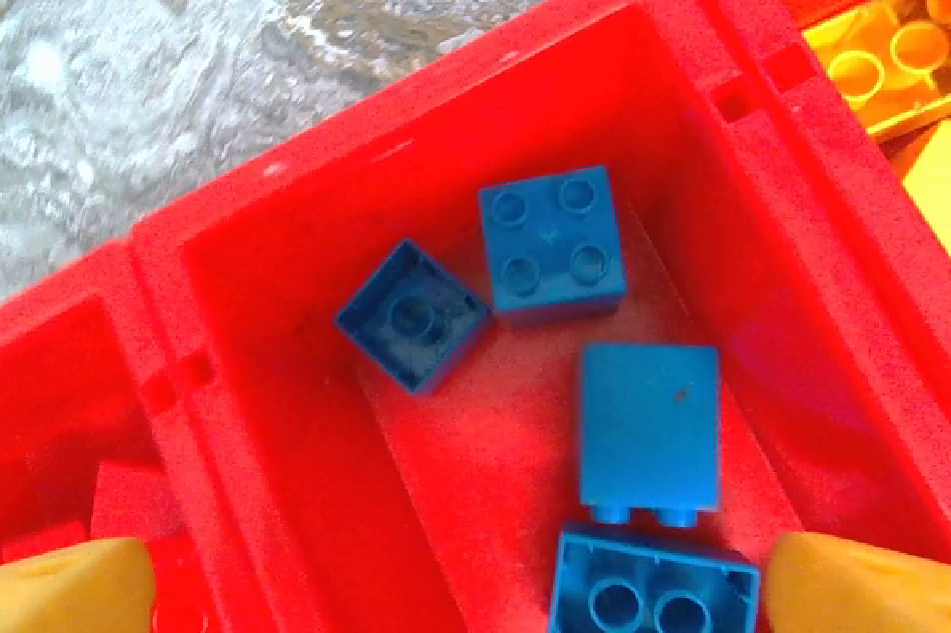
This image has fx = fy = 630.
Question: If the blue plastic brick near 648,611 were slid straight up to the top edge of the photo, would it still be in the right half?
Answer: Yes.

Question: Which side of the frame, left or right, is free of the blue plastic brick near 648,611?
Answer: Left.

